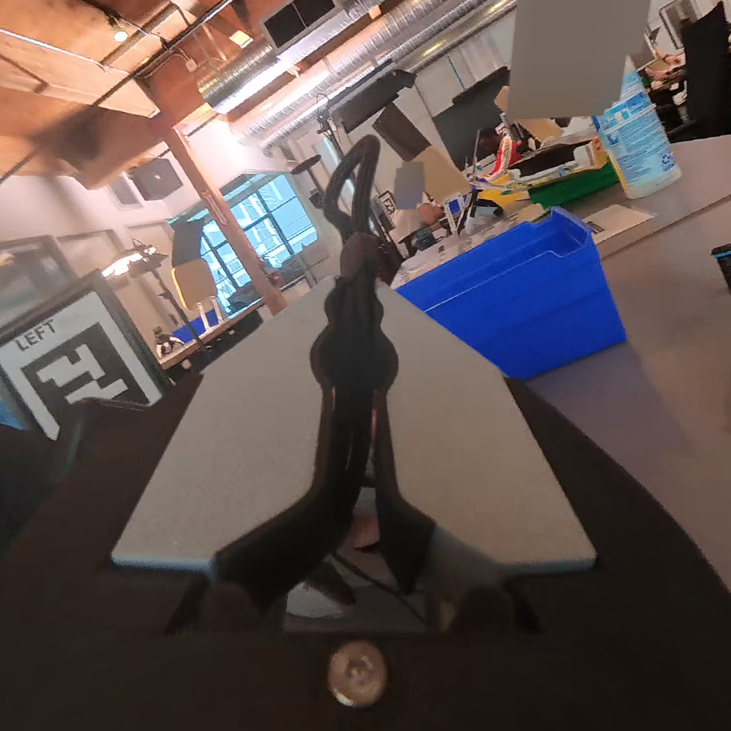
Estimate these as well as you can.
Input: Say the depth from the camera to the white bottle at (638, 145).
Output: approx. 78.0 cm
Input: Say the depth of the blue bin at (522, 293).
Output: approx. 42.0 cm
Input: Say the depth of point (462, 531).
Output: approx. 6.9 cm
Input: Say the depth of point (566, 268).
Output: approx. 40.4 cm
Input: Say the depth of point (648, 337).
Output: approx. 41.4 cm
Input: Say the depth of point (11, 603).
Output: approx. 6.0 cm
